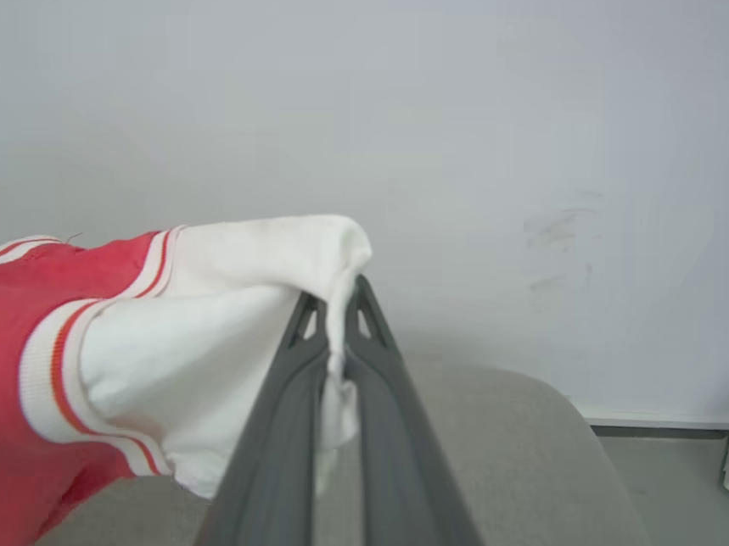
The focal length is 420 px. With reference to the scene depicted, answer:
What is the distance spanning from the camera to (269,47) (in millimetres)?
402

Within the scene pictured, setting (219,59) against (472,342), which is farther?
(472,342)

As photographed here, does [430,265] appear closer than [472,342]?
Yes

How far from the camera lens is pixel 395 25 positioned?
0.40 meters

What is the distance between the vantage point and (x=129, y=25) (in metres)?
0.38

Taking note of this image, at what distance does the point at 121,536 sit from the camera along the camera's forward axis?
0.29 meters

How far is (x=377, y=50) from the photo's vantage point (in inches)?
16.26

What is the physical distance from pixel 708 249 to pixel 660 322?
13.6cm

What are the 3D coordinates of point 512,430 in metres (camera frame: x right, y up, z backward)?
(0.152, -0.163, -0.444)

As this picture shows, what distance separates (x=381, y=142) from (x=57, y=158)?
0.38 meters

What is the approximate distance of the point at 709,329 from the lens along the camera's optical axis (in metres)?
0.69

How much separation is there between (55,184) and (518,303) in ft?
2.10

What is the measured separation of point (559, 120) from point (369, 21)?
237mm

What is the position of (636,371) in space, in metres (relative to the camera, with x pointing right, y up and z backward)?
(0.464, -0.169, -0.740)

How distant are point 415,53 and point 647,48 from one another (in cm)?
24.2

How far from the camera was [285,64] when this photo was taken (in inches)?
16.27

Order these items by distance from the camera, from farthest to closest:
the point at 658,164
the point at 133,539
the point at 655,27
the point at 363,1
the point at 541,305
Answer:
the point at 541,305 > the point at 658,164 > the point at 655,27 > the point at 363,1 > the point at 133,539

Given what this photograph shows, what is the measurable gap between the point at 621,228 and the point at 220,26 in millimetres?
541

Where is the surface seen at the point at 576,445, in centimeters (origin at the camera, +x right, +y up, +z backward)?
(22.2, -18.1, -45.2)

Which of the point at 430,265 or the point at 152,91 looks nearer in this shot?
the point at 152,91

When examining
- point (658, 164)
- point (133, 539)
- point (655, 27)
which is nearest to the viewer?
point (133, 539)

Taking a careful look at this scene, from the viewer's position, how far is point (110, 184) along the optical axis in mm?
473

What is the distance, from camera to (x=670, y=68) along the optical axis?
446 millimetres
